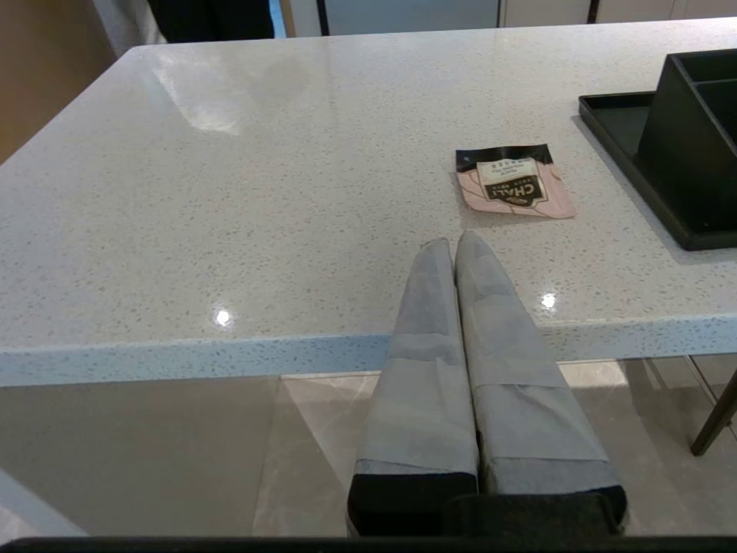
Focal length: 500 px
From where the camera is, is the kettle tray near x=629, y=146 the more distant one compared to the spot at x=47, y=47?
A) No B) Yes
A
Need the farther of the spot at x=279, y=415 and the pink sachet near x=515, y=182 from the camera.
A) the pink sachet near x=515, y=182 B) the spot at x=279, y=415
B
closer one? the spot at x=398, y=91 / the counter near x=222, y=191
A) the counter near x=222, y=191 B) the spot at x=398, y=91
A
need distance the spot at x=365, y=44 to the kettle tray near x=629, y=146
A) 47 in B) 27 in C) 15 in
C
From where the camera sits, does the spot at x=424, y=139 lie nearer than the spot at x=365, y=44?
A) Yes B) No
A
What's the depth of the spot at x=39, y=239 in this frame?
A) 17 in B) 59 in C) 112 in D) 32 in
A
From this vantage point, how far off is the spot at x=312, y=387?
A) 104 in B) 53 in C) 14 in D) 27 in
B
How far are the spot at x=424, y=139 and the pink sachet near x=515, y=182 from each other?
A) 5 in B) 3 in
A
